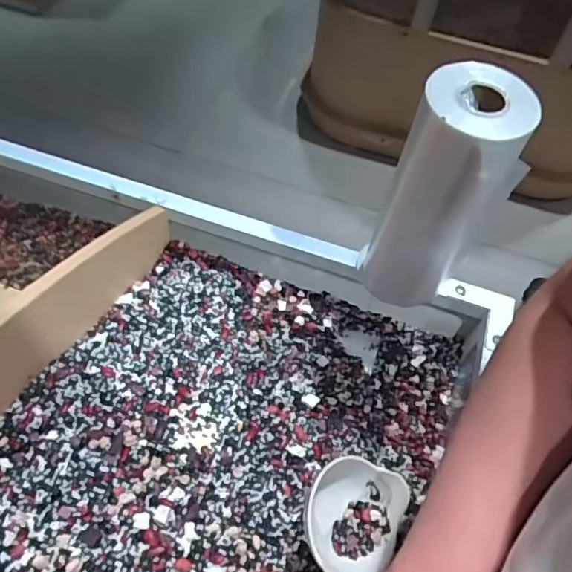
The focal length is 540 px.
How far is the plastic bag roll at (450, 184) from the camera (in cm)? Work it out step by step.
Opposite edges: (495, 65), (405, 307)
Real size: about 25.1 cm
Apparent size = sqrt((495 - 405)^2 + (307 - 65)^2) = 258 px
Distance from the camera = focal length * real size / apparent size = 540 * 25.1 / 258 = 52.5 cm
